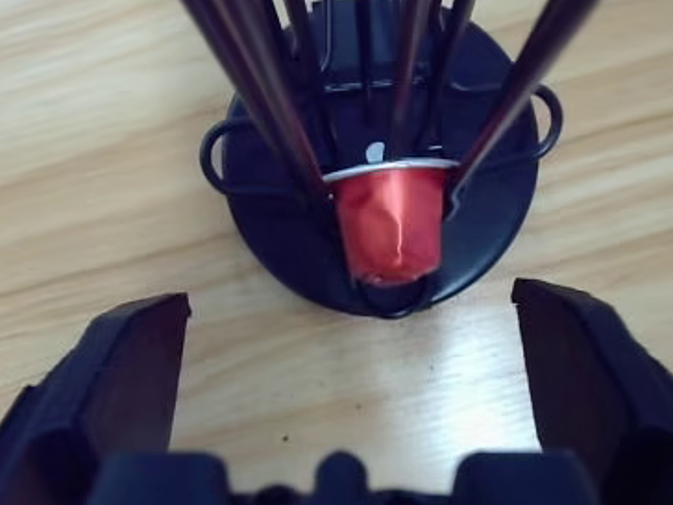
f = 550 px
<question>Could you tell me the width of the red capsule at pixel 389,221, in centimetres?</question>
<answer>2.8 centimetres or so.</answer>
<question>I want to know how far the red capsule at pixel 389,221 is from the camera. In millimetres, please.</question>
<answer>134 millimetres, roughly.</answer>
